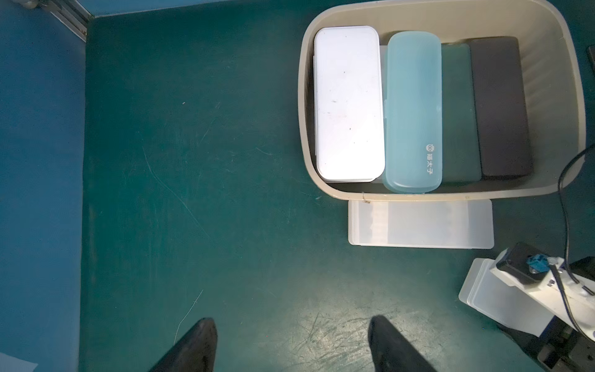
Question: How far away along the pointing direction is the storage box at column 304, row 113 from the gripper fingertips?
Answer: roughly 9.0 inches

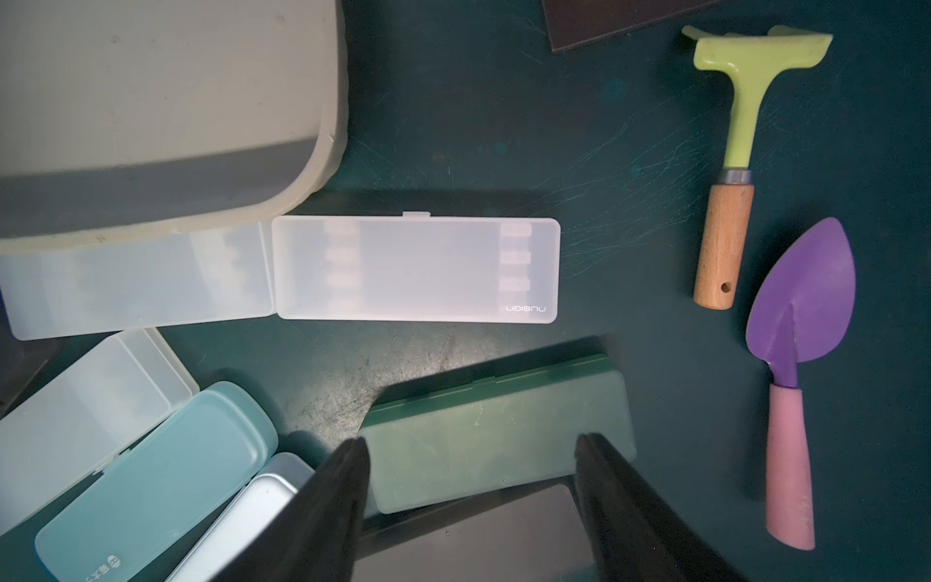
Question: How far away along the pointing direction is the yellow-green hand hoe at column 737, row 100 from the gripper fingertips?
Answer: roughly 6.8 inches

